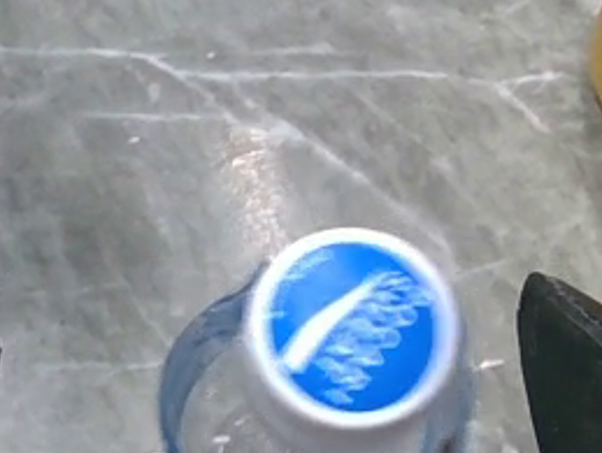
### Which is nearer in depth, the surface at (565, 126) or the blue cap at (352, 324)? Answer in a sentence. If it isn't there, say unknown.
Between the surface at (565, 126) and the blue cap at (352, 324), the lens is nearest to the blue cap at (352, 324).

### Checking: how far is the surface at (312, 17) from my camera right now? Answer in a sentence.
From the look of it, the surface at (312, 17) is 39.4 centimetres from the camera.

